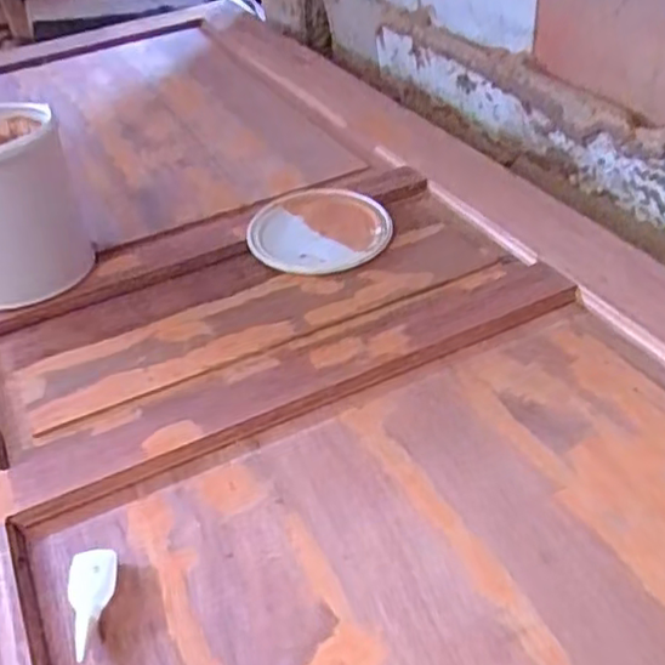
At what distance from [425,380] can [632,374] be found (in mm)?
198

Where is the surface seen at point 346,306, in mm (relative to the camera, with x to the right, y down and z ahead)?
(15, -29, 887)

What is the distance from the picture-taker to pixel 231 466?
71.4 centimetres

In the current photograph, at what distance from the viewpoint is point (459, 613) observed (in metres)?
0.574

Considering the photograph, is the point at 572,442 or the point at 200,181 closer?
the point at 572,442

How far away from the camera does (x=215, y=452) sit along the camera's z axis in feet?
2.384

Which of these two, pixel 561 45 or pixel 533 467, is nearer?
pixel 533 467

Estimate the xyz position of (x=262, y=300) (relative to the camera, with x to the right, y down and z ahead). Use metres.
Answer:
(-0.082, -0.038, 0.914)

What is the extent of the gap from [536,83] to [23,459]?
91.3 cm

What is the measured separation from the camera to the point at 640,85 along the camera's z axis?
42.61 inches

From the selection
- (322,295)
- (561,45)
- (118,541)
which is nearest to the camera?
(118,541)

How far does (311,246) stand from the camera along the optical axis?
0.976m

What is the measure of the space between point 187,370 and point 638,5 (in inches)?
30.48

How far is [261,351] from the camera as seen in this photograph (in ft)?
2.766

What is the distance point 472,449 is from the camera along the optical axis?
0.692 m

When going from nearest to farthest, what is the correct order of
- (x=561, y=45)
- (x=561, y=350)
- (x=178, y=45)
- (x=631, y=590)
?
(x=631, y=590)
(x=561, y=350)
(x=561, y=45)
(x=178, y=45)

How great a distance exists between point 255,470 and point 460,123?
38.07 inches

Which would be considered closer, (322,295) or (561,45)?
(322,295)

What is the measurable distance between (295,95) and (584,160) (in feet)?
1.808

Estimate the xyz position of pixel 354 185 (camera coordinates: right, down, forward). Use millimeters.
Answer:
(31, -209, 1114)

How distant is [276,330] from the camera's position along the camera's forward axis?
0.868 m

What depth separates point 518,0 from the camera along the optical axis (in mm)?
1232

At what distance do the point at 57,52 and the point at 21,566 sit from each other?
1407 mm
